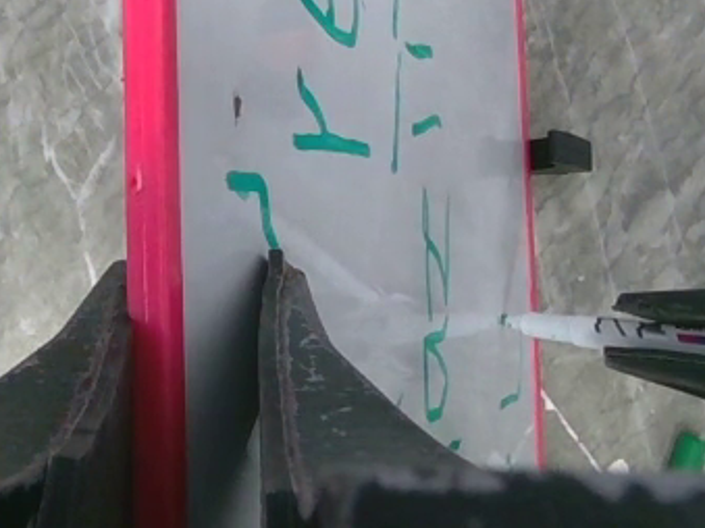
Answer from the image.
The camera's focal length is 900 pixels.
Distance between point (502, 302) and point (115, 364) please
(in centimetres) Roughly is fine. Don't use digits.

twenty-three centimetres

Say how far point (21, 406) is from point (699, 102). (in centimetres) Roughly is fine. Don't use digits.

thirty-eight centimetres

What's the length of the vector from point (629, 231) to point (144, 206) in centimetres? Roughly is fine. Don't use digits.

thirty-two centimetres

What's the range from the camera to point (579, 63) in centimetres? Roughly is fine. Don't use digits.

forty centimetres

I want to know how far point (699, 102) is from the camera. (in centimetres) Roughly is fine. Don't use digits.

forty-one centimetres

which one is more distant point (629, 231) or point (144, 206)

point (629, 231)

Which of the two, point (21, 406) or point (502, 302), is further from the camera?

point (502, 302)

